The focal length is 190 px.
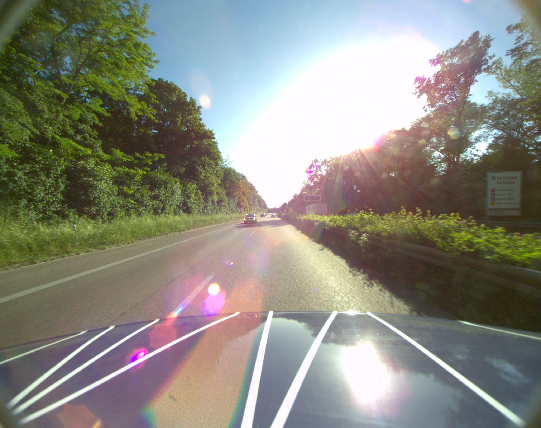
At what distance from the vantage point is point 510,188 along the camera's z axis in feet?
49.3

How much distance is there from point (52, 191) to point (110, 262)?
806 cm

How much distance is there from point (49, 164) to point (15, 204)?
332cm

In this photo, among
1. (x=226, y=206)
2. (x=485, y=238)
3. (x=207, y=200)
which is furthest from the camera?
(x=226, y=206)

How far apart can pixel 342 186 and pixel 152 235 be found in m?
53.9

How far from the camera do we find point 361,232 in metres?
6.95

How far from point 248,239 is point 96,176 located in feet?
38.7

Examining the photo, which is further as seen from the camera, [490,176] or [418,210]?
[418,210]

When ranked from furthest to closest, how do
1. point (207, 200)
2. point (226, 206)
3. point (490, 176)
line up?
point (226, 206) → point (207, 200) → point (490, 176)

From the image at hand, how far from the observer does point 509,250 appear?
3390 mm

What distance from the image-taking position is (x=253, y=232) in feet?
51.9

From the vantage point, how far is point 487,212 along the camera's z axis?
1509cm

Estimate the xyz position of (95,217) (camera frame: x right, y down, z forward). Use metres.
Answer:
(-12.32, 0.10, 13.29)

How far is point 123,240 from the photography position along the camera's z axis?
10525 mm

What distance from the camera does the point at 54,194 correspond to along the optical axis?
10713mm

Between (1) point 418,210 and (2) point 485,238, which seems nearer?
(2) point 485,238

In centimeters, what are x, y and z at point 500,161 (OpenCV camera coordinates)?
(2066, -491, 1714)

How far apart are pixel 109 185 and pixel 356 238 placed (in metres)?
17.9

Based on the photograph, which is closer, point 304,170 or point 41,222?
point 41,222

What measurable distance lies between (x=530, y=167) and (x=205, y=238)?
1040 inches

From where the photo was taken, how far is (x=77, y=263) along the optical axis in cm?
692

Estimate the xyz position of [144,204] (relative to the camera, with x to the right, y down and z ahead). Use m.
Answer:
(-12.01, -1.11, 17.98)

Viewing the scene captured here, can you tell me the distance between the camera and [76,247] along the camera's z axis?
8.12m
